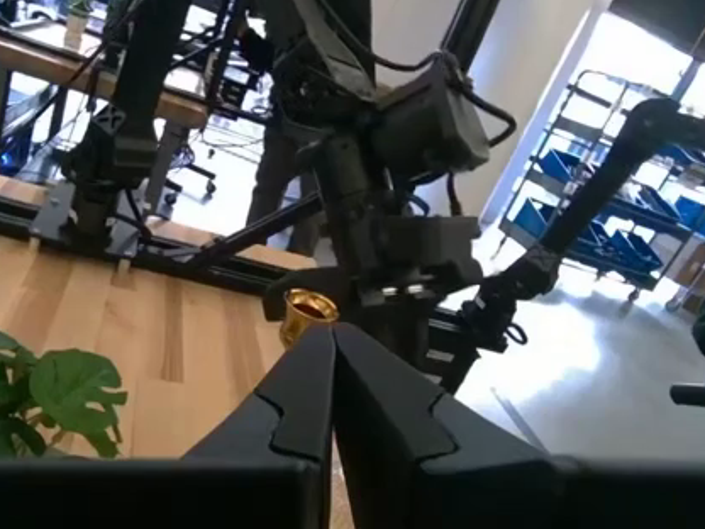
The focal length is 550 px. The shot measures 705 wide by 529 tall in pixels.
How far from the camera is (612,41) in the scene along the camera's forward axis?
4.62 meters

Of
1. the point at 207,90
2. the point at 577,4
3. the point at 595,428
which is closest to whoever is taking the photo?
the point at 207,90

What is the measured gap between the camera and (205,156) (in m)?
3.67

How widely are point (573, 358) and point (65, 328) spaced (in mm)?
3561

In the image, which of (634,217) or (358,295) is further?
(634,217)

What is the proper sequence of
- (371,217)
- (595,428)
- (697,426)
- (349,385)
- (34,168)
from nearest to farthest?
(349,385) → (371,217) → (34,168) → (595,428) → (697,426)

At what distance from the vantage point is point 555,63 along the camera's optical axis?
4.21 meters

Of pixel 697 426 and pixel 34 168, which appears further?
pixel 697 426

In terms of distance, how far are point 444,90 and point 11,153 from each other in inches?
89.05

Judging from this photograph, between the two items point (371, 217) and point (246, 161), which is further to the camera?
point (246, 161)

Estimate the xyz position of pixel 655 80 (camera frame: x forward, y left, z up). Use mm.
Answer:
(4779, -2453, 1509)

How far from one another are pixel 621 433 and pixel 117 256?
116.33 inches

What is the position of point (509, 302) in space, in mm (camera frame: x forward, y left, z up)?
(887, -239, -59)

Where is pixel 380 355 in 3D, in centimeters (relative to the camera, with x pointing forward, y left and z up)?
(8.9, -0.4, -1.4)

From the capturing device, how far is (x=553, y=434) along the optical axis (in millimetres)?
2656

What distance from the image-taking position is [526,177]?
16.330 ft

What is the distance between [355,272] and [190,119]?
158.0 centimetres

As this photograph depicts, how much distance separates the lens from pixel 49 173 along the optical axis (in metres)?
2.42

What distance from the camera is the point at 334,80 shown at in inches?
16.12

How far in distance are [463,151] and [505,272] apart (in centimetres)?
51.5

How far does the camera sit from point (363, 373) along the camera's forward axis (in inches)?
3.24

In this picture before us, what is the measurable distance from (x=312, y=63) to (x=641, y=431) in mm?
3226

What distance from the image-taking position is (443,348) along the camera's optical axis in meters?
0.91
